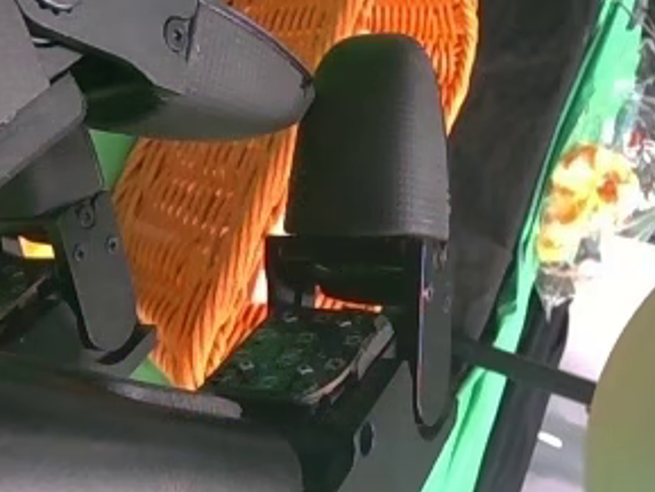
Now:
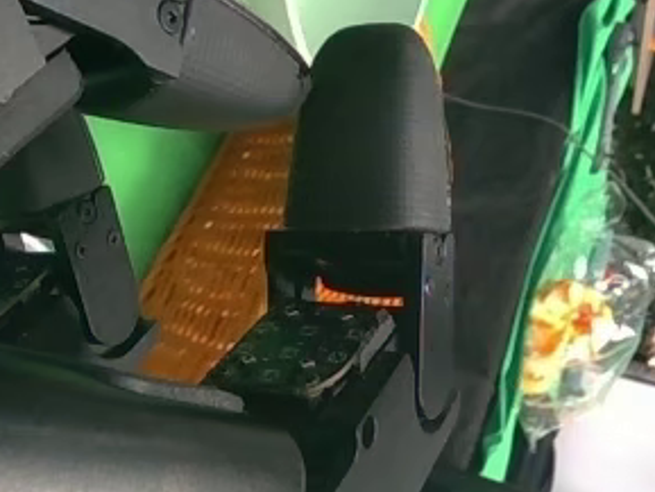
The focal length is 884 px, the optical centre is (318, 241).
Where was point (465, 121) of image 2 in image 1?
out of view
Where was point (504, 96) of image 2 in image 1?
out of view
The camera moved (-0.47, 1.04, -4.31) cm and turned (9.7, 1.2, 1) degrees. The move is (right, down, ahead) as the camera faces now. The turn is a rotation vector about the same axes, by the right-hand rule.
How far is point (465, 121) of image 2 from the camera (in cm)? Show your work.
Same point in image 1: out of view, so can't triangulate
Depth by eye ~ 115.7 cm
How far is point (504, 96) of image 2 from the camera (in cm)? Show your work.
Same point in image 1: out of view, so can't triangulate
Depth by eye ~ 116.9 cm
